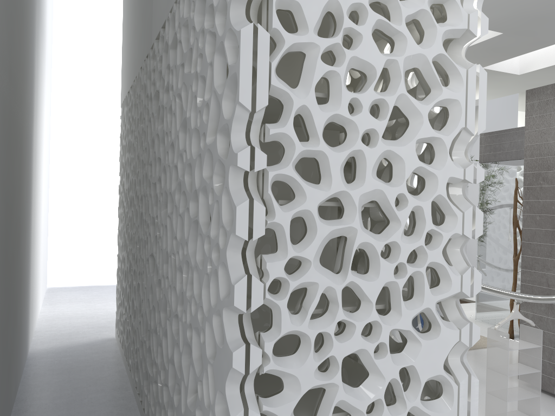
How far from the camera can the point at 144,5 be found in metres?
4.40

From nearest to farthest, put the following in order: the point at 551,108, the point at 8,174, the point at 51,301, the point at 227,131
the point at 227,131
the point at 8,174
the point at 551,108
the point at 51,301

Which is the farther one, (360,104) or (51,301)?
(51,301)

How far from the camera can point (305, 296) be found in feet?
6.60

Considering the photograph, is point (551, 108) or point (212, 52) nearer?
point (212, 52)

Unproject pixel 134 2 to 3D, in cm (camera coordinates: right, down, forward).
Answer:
(-154, -221, 518)

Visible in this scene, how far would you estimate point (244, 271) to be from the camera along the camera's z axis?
6.18 feet

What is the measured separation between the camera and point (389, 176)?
2.26m

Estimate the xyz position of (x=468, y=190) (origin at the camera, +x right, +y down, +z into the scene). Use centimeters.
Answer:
(554, -51, 1399)

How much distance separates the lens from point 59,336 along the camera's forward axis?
6.45m

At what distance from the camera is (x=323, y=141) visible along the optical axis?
1.98 meters

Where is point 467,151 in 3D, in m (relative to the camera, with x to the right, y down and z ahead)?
(0.96, -0.29, 2.43)

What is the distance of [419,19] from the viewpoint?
7.28 ft

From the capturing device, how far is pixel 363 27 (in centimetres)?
205

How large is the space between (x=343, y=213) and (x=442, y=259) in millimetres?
523

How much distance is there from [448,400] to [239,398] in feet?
3.46

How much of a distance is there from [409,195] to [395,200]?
8 cm

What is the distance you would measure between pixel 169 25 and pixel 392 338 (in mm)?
2564

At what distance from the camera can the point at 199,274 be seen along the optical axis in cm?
234

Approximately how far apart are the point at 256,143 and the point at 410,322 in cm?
106

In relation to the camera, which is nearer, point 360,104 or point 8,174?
point 360,104

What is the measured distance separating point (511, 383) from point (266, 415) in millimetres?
3509

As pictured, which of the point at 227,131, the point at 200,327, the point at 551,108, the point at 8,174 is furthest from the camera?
the point at 551,108
